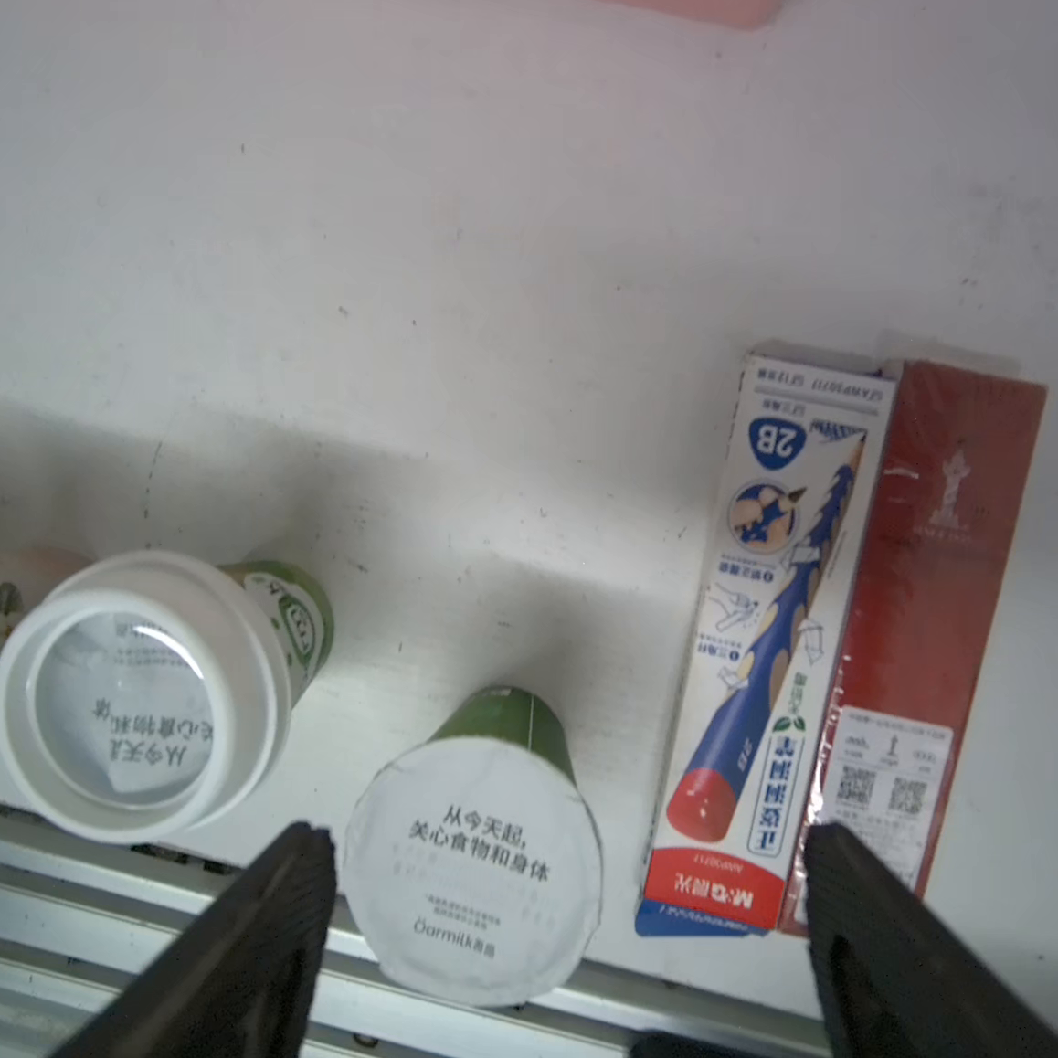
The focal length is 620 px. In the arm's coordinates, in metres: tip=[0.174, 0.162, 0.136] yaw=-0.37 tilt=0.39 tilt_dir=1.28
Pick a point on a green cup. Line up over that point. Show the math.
Green cup: at (473, 873)
Spot straight below the gripper: (563, 626)
Offset right in the image ≈ -0.022 m
Offset up in the image ≈ -0.038 m
Image right, in the arm's axes = (cos(yaw), sin(yaw)) = (cos(-0.37), sin(-0.37)) = (0.932, -0.362)
Image up, in the arm's axes = (-sin(yaw), cos(yaw)) = (0.362, 0.932)
Move = offset right × image right + offset up × image up = -0.022 × (0.932, -0.362) + (-0.038) × (0.362, 0.932) = (-0.034, -0.027) m
Target = tip + move = (0.174, 0.162) + (-0.034, -0.027) = (0.140, 0.135) m
Distance to move = √((-0.034)² + (-0.027)²) = 0.043 m
Lined up already (within 0.02 m)? 0.043 ≥ 0.02, so no
